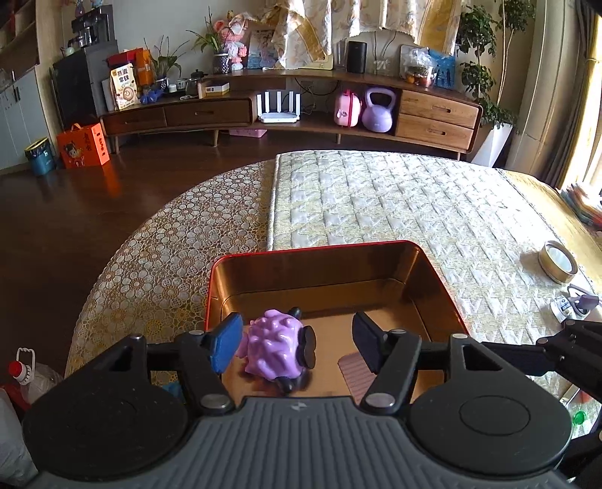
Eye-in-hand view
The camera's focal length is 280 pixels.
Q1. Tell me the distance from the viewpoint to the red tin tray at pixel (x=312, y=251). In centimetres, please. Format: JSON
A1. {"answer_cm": 23.1}

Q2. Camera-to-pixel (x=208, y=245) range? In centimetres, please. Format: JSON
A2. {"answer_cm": 32.9}

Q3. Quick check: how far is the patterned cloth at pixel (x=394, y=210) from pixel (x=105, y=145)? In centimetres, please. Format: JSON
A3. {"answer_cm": 204.1}

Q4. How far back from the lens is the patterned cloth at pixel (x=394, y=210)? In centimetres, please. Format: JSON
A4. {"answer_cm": 38.0}

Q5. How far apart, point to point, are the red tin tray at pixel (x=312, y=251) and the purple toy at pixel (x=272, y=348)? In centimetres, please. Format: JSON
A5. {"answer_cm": 8.8}

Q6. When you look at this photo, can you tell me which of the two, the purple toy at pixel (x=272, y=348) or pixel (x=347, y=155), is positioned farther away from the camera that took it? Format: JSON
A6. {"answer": "pixel (x=347, y=155)"}

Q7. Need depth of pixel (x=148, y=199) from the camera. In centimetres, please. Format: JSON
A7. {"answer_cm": 126.6}

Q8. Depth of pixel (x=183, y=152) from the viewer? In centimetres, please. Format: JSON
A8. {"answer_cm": 162.9}

